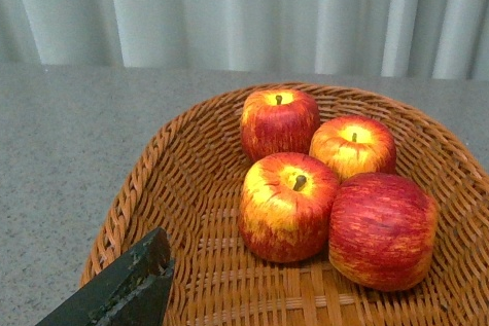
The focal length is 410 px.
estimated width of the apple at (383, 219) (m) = 0.06
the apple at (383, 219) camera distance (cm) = 23
